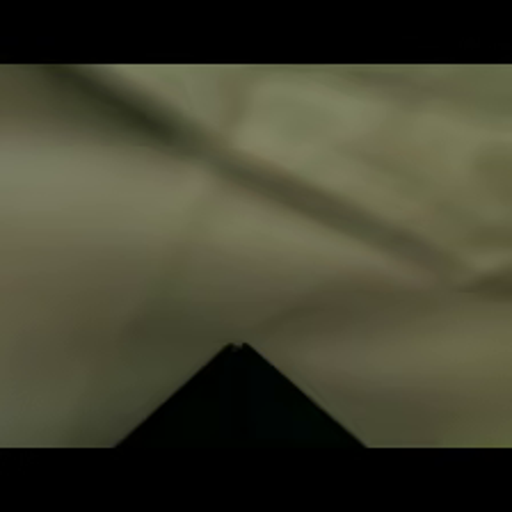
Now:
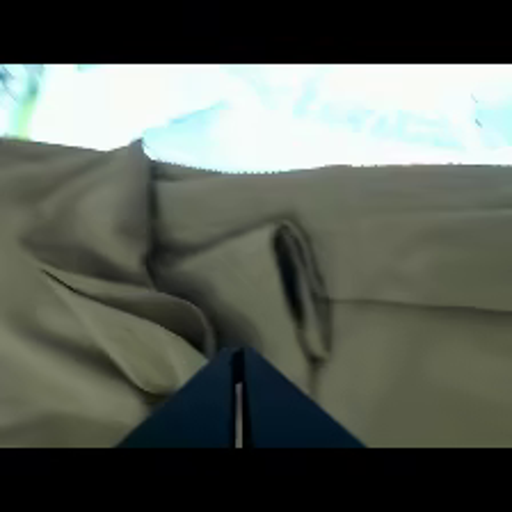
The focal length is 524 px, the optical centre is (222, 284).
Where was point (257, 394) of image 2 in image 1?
on the gripper
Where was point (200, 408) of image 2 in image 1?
on the gripper
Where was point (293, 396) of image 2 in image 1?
on the gripper
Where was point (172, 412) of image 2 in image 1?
on the gripper
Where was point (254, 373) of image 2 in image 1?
on the gripper
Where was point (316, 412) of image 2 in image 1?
on the gripper
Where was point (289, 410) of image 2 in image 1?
on the gripper
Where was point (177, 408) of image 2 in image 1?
on the gripper
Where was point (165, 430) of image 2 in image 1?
on the gripper
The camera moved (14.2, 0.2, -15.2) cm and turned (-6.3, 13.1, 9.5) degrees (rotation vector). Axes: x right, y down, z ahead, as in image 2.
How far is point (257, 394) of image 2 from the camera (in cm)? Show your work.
Same point in image 1: it moves with the camera, so can't triangulate
Depth by eye ~ 12.8 cm
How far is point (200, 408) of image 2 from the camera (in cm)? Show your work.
Same point in image 1: it moves with the camera, so can't triangulate
Depth by eye ~ 11.9 cm
